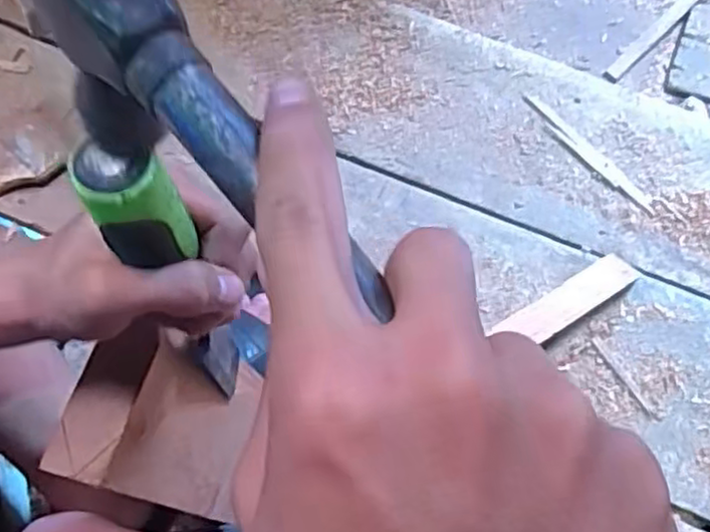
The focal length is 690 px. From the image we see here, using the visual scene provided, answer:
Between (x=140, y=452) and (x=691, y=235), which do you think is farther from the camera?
(x=691, y=235)

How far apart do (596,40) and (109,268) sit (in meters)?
0.604

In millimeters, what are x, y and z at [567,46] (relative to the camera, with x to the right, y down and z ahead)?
(218, -221, 710)

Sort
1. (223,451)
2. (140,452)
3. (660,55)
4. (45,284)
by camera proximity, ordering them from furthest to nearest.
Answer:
(660,55) → (223,451) → (140,452) → (45,284)

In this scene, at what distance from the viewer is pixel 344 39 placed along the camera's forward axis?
72.7cm

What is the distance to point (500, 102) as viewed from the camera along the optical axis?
68.7cm

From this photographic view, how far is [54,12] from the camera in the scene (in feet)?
0.574

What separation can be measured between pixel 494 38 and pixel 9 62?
1.618 feet

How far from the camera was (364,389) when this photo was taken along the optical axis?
11.3cm

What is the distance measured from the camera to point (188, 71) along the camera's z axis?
16.7 cm

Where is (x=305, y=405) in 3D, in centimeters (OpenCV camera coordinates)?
(-0.8, 2.3, 11.4)

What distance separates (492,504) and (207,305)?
0.192 meters

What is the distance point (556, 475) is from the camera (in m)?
0.114

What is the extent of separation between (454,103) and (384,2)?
0.457 ft

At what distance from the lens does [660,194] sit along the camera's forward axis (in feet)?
2.088

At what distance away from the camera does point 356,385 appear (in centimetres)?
11.3

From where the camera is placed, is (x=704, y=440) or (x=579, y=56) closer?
(x=704, y=440)

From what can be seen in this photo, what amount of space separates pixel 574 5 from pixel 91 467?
64.1 centimetres

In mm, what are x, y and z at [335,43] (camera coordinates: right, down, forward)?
(-17, -223, 724)

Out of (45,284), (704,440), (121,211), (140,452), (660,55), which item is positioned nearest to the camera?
(121,211)

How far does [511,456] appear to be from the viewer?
11.1 centimetres

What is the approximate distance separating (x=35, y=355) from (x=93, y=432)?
0.105 metres

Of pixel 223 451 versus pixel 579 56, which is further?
pixel 579 56
